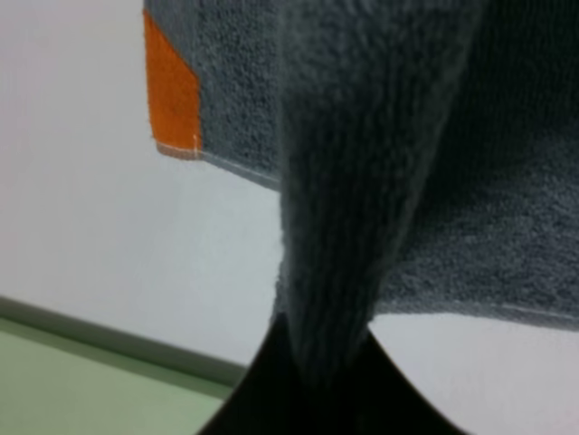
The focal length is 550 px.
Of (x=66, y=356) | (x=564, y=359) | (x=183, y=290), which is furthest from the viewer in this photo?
(x=66, y=356)

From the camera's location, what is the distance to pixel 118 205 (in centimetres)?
23.8

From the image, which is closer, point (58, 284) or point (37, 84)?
point (37, 84)

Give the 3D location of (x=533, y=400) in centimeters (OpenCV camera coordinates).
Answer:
(9.3, 7.0, 21.1)

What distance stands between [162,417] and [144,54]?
0.19 metres

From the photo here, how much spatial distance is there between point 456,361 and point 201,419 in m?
0.14

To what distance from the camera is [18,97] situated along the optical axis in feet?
0.75

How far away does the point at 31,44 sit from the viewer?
8.37 inches

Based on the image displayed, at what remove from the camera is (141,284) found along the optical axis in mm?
256

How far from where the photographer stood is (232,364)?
25.9 centimetres

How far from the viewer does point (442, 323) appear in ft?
0.68

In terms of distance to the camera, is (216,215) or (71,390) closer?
(216,215)

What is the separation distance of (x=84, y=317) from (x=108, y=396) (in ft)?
0.17

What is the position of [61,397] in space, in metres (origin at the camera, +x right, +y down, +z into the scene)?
(-0.130, 0.105, 0.320)

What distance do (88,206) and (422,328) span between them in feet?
0.50

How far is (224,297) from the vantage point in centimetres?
24.2

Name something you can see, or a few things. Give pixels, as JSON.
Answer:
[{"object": "grey terry towel", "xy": [362, 181]}]

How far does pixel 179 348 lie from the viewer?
26.7 centimetres
